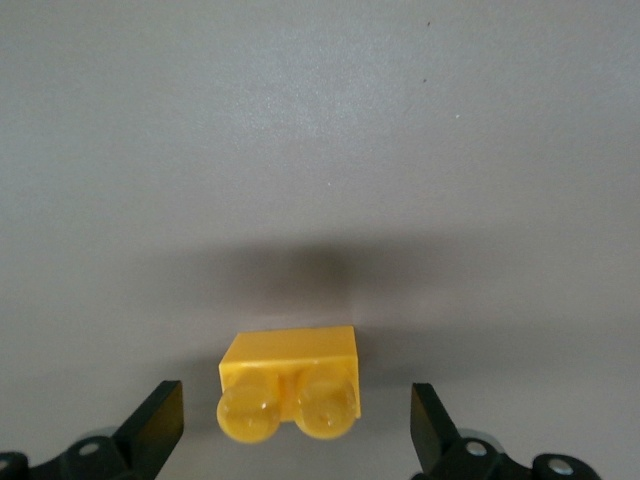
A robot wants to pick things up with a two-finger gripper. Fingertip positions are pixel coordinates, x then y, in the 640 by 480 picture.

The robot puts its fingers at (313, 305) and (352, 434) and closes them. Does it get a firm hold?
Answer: Yes

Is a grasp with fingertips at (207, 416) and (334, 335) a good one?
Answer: No

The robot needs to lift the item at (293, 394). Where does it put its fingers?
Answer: [[202, 381], [383, 368]]

